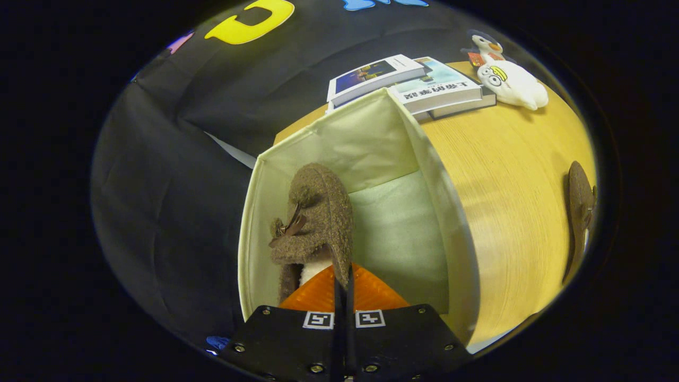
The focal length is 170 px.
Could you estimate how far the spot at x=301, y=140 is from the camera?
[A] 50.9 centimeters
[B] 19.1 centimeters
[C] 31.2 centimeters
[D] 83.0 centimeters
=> B
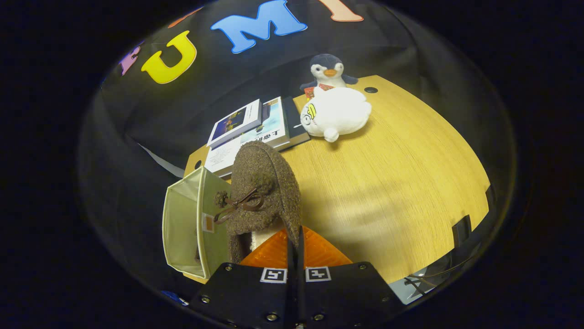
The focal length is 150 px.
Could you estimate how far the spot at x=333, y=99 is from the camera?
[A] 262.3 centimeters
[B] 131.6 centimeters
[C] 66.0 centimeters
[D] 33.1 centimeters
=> D
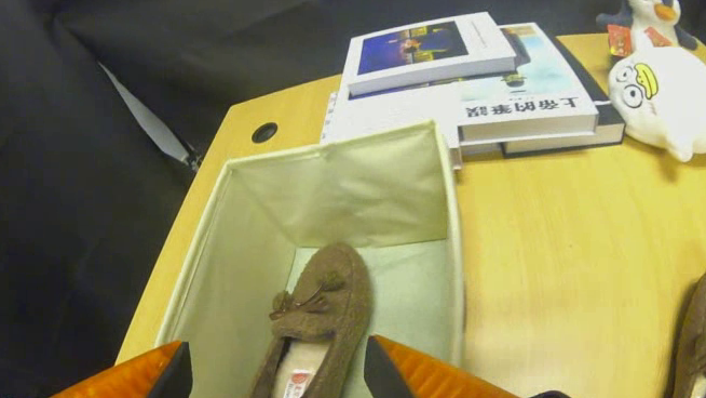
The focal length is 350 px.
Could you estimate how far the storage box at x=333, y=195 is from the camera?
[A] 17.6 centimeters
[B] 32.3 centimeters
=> B
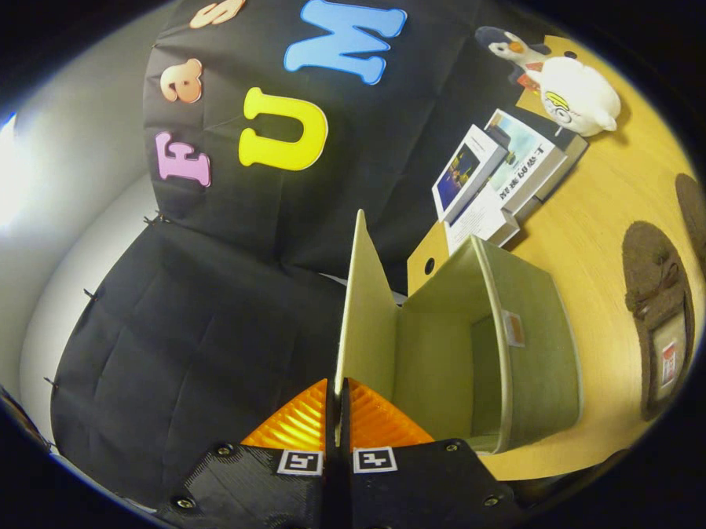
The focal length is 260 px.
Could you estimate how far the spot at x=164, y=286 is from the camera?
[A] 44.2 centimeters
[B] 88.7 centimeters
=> B
